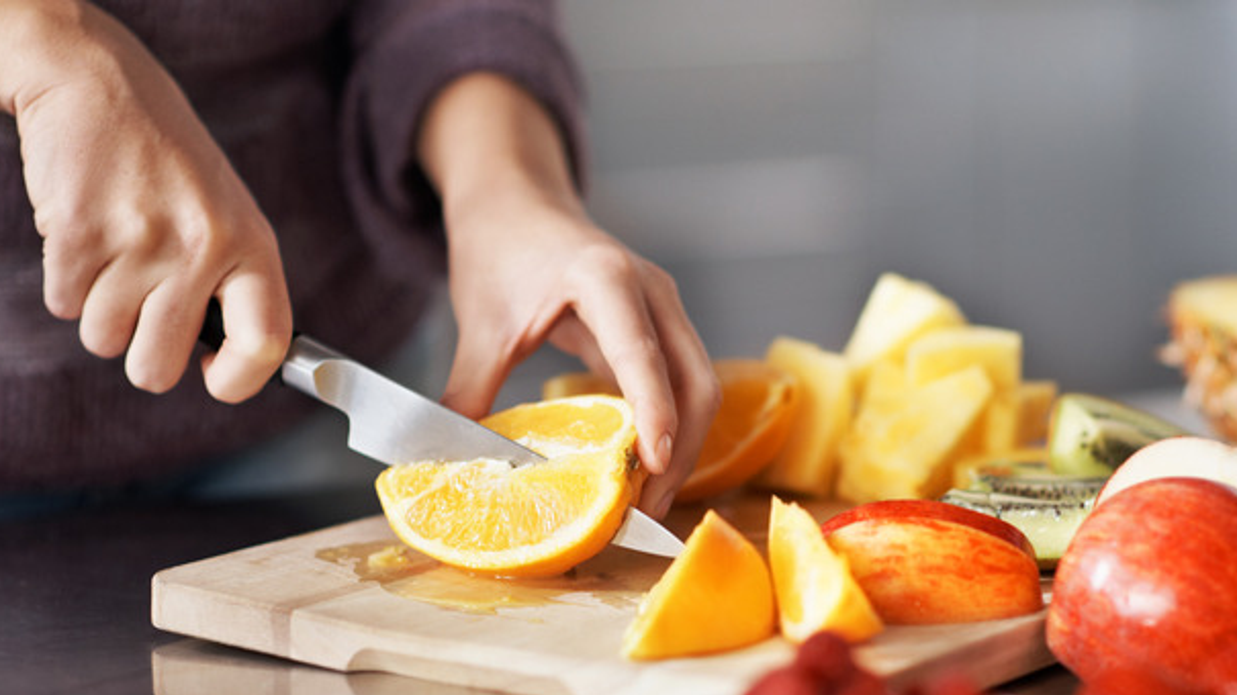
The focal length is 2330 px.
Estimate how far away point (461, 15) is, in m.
0.984
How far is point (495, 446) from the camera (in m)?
0.805
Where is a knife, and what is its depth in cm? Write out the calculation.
Pixel: (414, 422)
Edge pixels: (205, 323), (679, 548)
Size in the image = sqrt((679 - 205)^2 + (548 - 323)^2) = 525 px
Real size: about 18.2 cm
Distance from the camera = focal length * real size / size in the image = 2330 * 18.2 / 525 = 80.8 cm
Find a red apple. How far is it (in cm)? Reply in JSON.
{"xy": [1178, 579], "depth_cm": 64.8}
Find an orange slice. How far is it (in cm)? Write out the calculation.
Pixel: (524, 495)
Edge pixels: (397, 534), (634, 454)
Size in the image = sqrt((634 - 397)^2 + (534 - 454)^2) = 250 px
Real size: about 8.4 cm
Distance from the camera = focal length * real size / size in the image = 2330 * 8.4 / 250 = 78.3 cm
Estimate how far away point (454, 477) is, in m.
0.795
